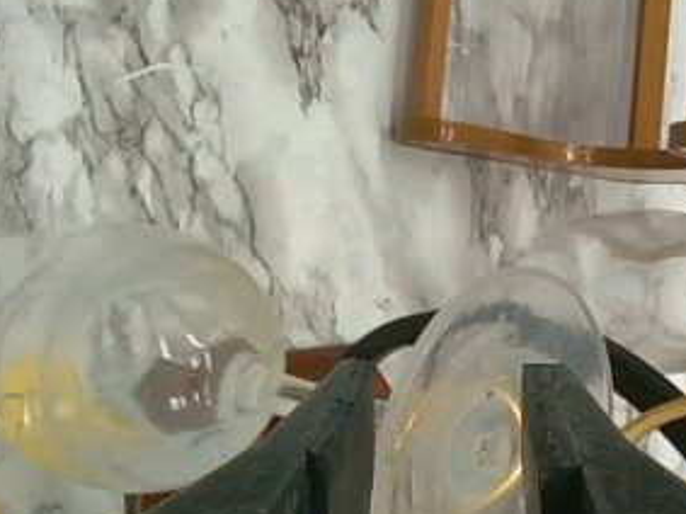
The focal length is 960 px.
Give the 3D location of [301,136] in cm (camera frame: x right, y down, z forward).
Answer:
(-1.8, -5.5, 44.9)

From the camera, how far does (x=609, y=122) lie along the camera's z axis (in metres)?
0.564

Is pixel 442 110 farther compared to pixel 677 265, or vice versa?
pixel 442 110

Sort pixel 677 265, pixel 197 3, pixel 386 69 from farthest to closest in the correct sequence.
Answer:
pixel 386 69, pixel 197 3, pixel 677 265

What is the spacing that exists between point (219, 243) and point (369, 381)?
299 millimetres

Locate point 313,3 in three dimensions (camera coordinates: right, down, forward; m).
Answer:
(-0.012, -0.117, 0.447)

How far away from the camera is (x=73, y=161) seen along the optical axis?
39.4cm

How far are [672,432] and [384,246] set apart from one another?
249 millimetres

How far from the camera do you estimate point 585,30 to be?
0.549 metres

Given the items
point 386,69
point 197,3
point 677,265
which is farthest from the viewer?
point 386,69

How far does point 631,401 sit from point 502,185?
0.870 ft

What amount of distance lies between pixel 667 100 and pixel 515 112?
0.110 meters

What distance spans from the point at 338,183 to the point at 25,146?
141 millimetres

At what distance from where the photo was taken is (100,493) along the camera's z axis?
408 millimetres

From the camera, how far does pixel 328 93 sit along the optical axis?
45.6cm

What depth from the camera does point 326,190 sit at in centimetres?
45.8

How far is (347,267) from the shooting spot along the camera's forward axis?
0.468 meters

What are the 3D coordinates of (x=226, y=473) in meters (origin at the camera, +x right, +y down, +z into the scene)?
(-0.012, 0.022, 0.101)

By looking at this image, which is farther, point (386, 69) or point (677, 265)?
point (386, 69)

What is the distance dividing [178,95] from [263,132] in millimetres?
42

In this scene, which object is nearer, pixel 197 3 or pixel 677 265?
pixel 677 265

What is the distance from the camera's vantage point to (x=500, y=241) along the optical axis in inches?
20.58

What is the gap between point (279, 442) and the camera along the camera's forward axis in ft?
0.360
